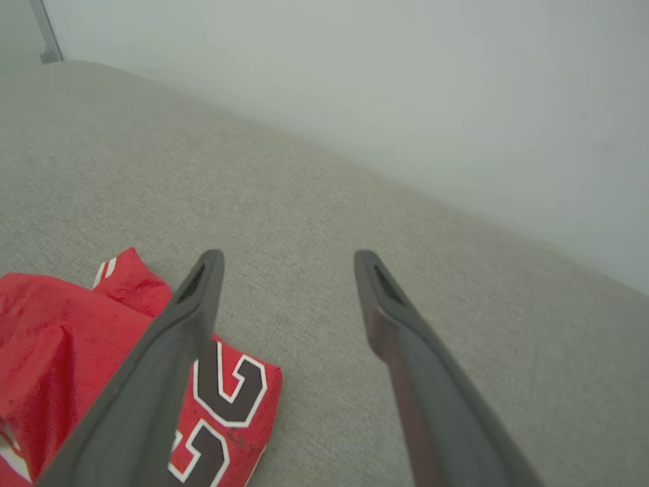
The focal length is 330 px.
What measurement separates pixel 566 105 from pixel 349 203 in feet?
1.100

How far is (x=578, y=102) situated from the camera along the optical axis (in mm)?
461

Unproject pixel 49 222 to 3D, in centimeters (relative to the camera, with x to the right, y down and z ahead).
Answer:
(-26.9, -2.0, 29.2)

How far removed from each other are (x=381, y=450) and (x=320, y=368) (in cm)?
6.7

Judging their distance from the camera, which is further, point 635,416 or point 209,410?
point 635,416

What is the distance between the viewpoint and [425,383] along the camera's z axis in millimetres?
70

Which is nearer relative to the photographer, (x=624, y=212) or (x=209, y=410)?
(x=209, y=410)

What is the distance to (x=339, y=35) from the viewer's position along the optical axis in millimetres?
529

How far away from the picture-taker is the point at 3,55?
0.740 meters

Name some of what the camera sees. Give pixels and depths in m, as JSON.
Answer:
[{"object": "garment", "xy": [51, 366], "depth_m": 0.194}]

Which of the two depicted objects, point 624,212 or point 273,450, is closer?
point 273,450

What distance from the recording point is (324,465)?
0.715ft

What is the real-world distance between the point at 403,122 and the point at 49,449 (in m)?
0.596

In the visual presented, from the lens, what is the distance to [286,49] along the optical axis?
578 mm

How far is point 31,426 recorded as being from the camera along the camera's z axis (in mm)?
171

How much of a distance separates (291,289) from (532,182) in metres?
0.455

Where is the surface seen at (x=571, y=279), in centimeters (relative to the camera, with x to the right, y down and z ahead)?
(27.2, 4.0, 39.3)

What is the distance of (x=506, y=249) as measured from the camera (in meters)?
0.401
